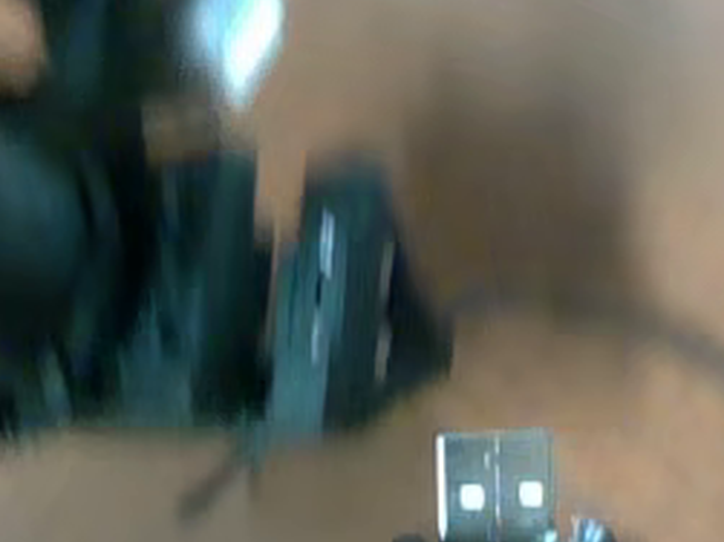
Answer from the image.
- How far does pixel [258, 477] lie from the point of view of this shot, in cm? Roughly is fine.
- Approx. 35 centimetres
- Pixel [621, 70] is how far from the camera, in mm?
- Approx. 391 millimetres
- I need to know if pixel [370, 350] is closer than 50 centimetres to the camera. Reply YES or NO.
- YES
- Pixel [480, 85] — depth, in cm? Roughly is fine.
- Approx. 41 centimetres
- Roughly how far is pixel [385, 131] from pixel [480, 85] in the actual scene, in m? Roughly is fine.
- Approx. 0.05 metres
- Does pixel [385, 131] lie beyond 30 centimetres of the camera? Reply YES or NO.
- YES
